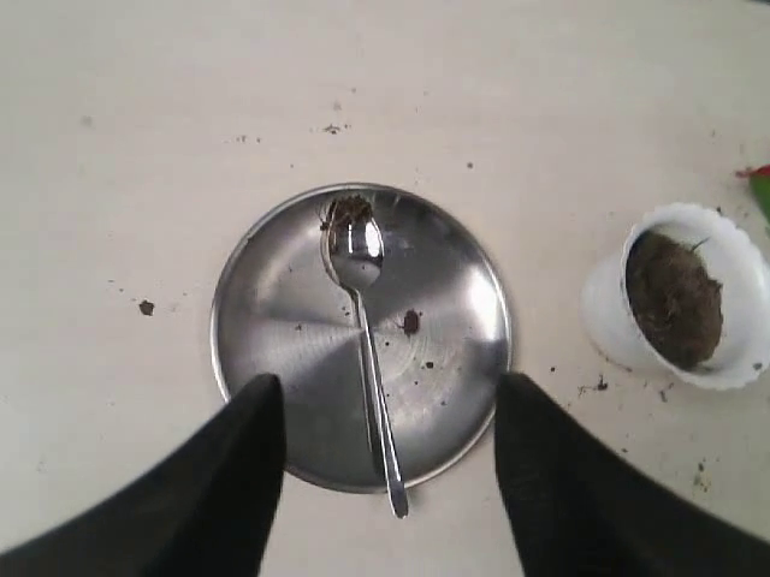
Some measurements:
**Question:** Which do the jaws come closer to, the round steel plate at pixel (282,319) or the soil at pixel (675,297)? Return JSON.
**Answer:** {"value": "round steel plate"}

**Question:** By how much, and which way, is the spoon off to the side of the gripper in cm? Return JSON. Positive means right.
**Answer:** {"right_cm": -2.1}

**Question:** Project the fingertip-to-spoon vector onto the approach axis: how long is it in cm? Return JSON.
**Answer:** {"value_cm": 27.6}

